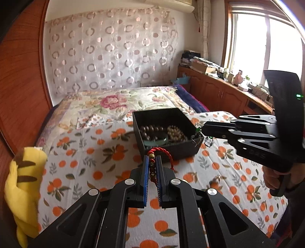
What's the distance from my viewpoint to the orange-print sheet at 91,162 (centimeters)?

22.6 centimeters

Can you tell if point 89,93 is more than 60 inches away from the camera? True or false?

False

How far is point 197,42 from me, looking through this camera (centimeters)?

169.0 centimeters

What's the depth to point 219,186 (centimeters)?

19.3 centimeters

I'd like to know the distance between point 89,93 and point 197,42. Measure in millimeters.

2142 millimeters

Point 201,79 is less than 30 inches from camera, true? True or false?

False

